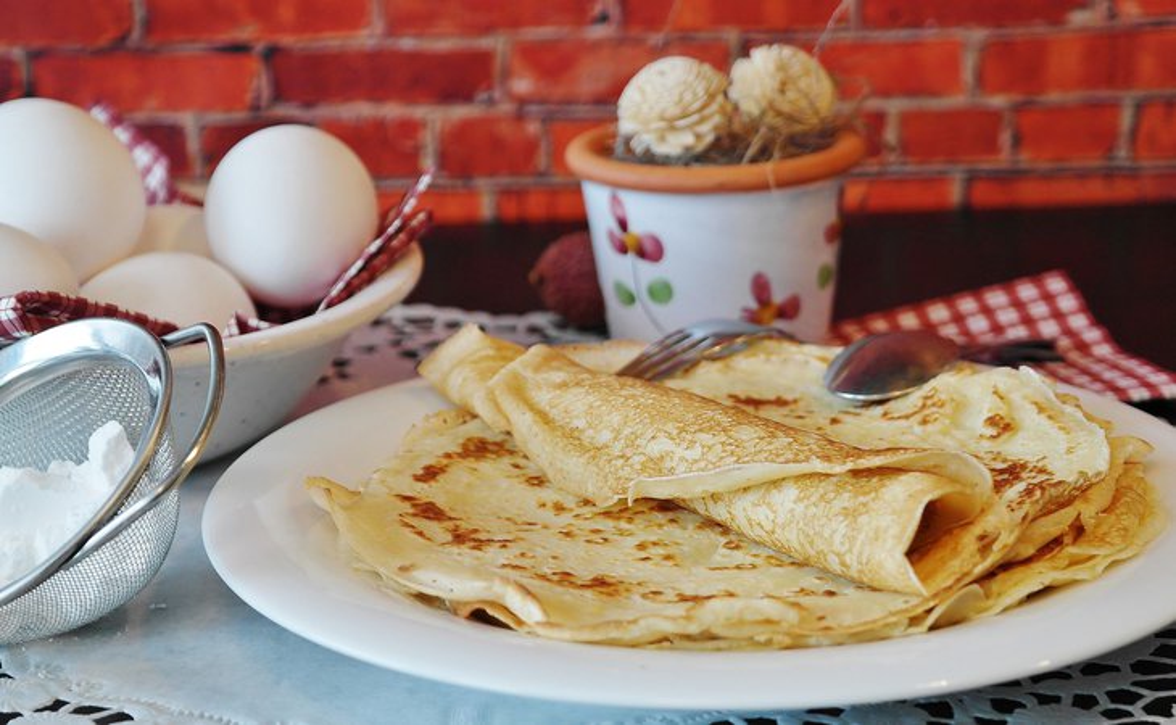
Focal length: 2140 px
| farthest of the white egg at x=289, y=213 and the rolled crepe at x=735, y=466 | white egg |
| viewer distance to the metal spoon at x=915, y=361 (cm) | 63.4 |
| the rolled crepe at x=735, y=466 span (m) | 0.153 |
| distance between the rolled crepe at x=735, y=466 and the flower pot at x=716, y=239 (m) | 0.188 |
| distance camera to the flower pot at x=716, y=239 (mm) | 706 |
